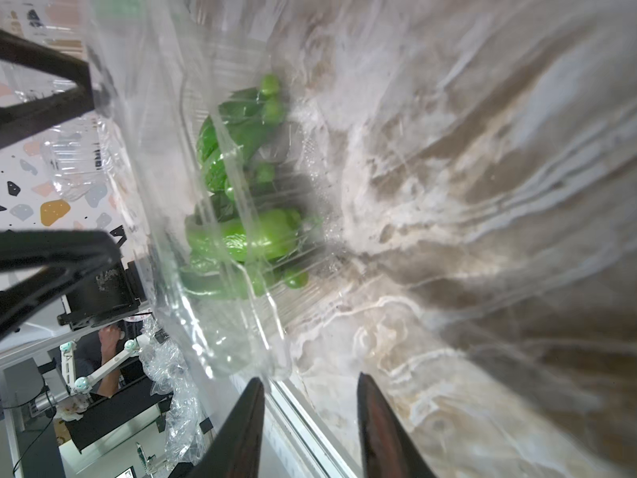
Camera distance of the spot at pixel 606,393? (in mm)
72 mm

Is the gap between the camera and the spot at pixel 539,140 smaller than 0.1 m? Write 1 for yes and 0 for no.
1

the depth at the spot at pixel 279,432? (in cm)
27.6 cm

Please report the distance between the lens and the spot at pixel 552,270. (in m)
0.073 m

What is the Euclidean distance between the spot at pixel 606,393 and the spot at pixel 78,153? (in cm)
77.5 cm

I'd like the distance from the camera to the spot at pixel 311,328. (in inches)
7.0 in

